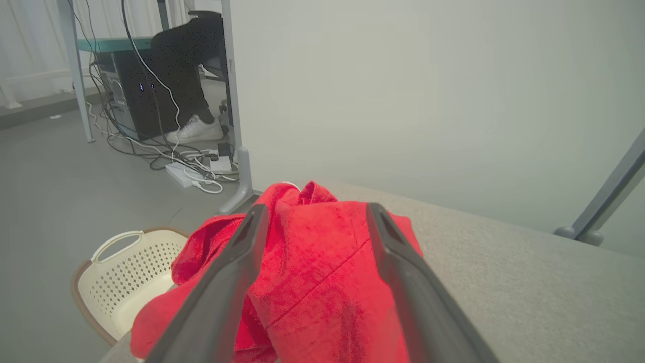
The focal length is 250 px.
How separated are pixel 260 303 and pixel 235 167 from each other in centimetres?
117.0

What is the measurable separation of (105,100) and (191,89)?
508 mm

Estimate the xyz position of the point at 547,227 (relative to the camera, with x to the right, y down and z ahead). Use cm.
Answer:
(58.7, 9.1, 62.9)

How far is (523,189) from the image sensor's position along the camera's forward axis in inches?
23.80

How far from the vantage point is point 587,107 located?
0.48m

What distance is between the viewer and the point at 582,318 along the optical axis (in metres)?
0.23

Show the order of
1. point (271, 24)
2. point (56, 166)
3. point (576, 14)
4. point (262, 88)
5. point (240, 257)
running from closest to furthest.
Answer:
point (240, 257) < point (576, 14) < point (271, 24) < point (262, 88) < point (56, 166)

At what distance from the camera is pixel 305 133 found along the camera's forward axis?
29.22 inches

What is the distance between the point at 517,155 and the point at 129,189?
1.39m

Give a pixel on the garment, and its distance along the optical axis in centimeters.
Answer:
(323, 272), 13.9 centimeters

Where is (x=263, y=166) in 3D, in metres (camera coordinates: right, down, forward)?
(-0.206, -0.092, 0.861)

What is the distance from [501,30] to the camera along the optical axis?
475 millimetres

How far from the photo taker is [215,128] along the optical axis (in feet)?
4.79

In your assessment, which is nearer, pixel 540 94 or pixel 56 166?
pixel 540 94

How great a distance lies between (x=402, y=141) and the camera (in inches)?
25.78

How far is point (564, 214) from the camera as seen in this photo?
600 mm

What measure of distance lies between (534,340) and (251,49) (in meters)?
0.79

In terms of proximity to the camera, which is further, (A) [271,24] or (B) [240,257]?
(A) [271,24]
